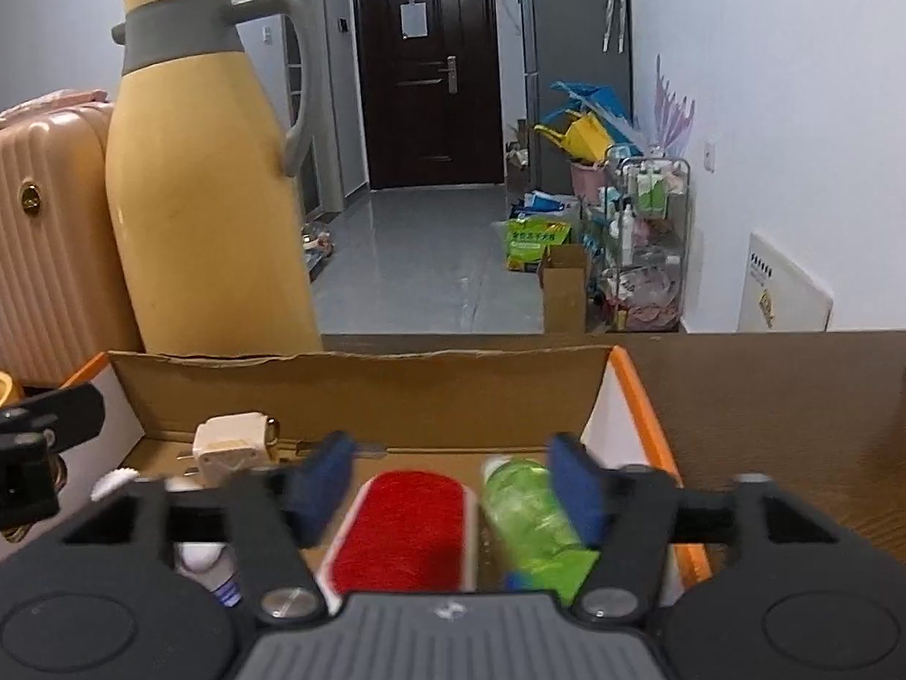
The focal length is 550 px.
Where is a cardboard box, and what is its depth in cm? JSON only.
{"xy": [562, 273], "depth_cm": 195.9}
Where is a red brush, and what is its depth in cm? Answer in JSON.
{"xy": [407, 528], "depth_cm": 20.1}
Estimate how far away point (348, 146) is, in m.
4.169
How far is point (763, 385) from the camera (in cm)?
35.3
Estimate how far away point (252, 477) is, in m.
0.091
